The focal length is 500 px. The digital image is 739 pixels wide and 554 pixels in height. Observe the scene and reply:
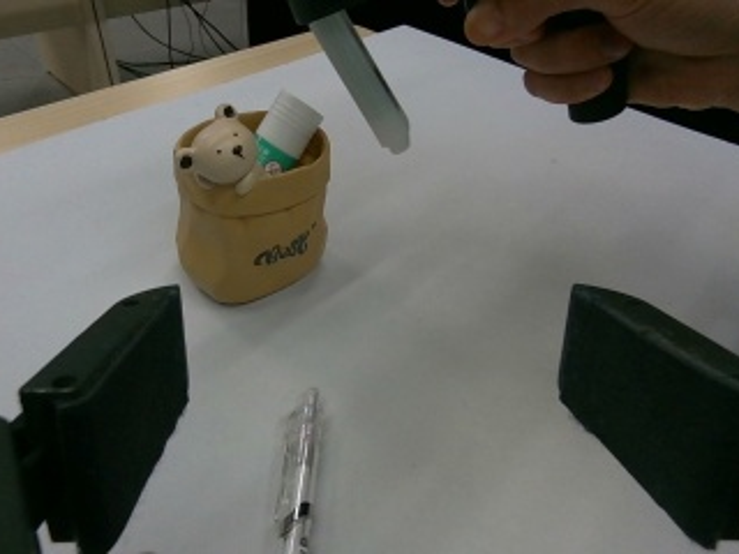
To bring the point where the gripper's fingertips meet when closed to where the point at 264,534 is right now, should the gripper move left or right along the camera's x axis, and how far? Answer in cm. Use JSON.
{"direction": "left", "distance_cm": 4.2}

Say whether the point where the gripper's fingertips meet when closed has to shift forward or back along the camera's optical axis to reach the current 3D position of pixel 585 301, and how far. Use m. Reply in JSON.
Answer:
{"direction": "back", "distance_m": 0.024}

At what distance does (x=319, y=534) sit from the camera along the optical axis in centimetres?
19.2

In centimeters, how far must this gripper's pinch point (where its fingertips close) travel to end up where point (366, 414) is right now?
13.2

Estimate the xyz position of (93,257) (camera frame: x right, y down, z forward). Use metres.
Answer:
(-0.162, -0.011, 0.282)

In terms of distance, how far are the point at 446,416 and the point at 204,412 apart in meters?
0.112

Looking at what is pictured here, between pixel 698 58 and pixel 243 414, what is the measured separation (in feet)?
0.793

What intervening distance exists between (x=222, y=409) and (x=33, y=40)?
240.2 cm

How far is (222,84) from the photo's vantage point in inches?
18.34

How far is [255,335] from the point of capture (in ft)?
0.842

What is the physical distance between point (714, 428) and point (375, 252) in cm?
25.4

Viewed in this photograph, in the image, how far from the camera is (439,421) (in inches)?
9.27

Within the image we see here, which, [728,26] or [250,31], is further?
[250,31]

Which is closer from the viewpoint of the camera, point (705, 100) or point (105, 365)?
point (105, 365)

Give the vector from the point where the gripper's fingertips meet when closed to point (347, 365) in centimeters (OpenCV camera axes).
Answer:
(-1.3, 3.7, 13.7)

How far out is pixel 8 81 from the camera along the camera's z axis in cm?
180.4

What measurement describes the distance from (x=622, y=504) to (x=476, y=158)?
0.275 m

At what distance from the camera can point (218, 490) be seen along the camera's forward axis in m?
0.198

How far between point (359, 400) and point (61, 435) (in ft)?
0.605

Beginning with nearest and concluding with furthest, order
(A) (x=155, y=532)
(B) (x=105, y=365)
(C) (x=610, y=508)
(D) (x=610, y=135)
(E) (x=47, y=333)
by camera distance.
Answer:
(B) (x=105, y=365), (A) (x=155, y=532), (C) (x=610, y=508), (E) (x=47, y=333), (D) (x=610, y=135)

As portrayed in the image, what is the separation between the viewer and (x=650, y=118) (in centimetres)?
49.5

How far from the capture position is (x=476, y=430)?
23.4cm

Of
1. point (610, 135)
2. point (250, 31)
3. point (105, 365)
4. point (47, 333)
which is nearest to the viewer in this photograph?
point (105, 365)

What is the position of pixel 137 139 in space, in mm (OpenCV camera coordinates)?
(-181, -107, 378)

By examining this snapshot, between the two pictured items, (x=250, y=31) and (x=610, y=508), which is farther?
(x=250, y=31)

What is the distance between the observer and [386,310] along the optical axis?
28.2 centimetres

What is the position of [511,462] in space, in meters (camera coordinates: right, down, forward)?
(0.062, 0.082, 0.225)
